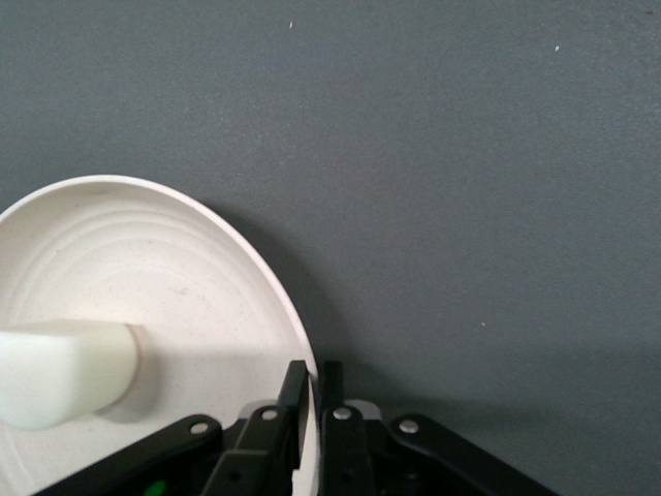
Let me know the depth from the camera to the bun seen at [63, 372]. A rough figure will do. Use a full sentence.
From the viewpoint of this photo, the bun seen at [63, 372] is 153 mm away.
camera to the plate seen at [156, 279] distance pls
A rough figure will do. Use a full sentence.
Along the camera's viewing axis, the plate seen at [156, 279] is 186 mm out.
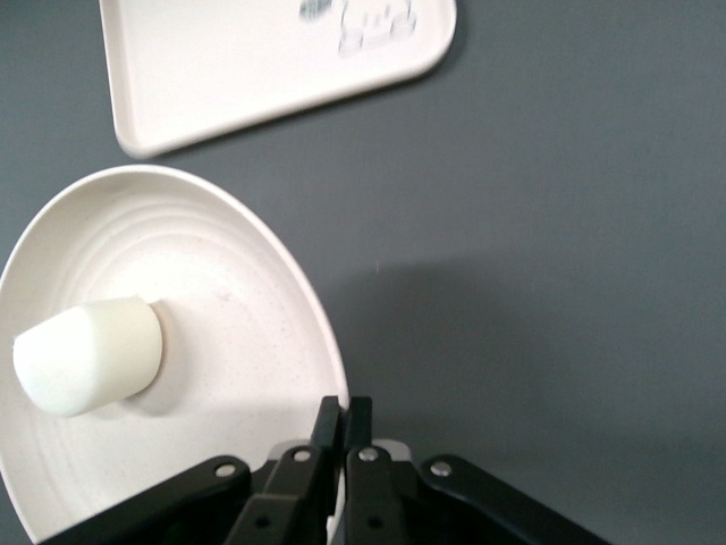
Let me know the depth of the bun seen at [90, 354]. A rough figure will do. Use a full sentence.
From the viewpoint of this photo, the bun seen at [90, 354] is 176 mm away.
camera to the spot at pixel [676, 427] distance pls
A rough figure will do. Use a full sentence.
Along the camera's viewing axis, the spot at pixel [676, 427] is 263 mm out.
